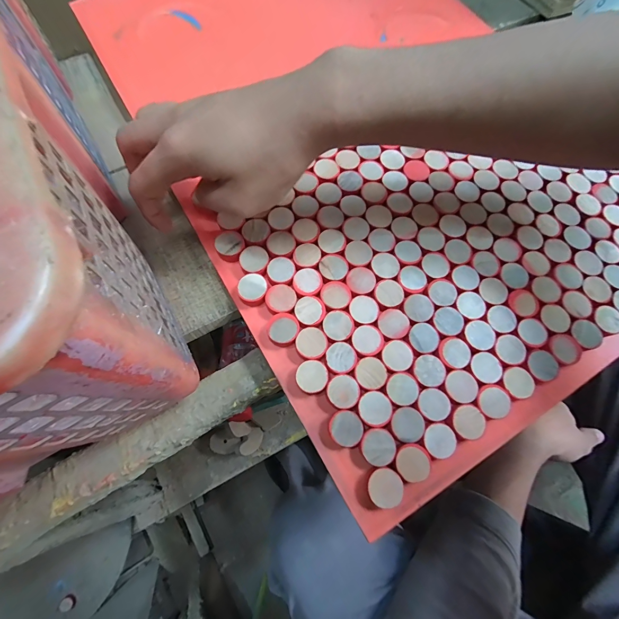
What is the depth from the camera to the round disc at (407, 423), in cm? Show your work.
Edges: (407, 407), (407, 443)
True size across the line of sight ≈ 2.3 cm
Size in the image = 443 - 407 = 36 px
Focal length ≈ 310 px
Depth = focal length * true size / size in the image = 310 * 2.3 / 36 = 19.8 cm
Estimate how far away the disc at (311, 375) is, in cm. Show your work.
Edges: (311, 360), (311, 394)
True size across the line of sight ≈ 2.3 cm
Size in the image = 394 - 360 = 34 px
Depth = focal length * true size / size in the image = 310 * 2.3 / 34 = 21.0 cm
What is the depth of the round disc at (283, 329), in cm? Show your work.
Edges: (283, 313), (283, 346)
True size across the line of sight ≈ 2.4 cm
Size in the image = 346 - 313 = 33 px
Depth = focal length * true size / size in the image = 310 * 2.4 / 33 = 22.5 cm
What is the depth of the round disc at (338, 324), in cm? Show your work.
Edges: (322, 325), (354, 325)
True size across the line of sight ≈ 2.3 cm
Size in the image = 354 - 322 = 32 px
Depth = focal length * true size / size in the image = 310 * 2.3 / 32 = 22.3 cm
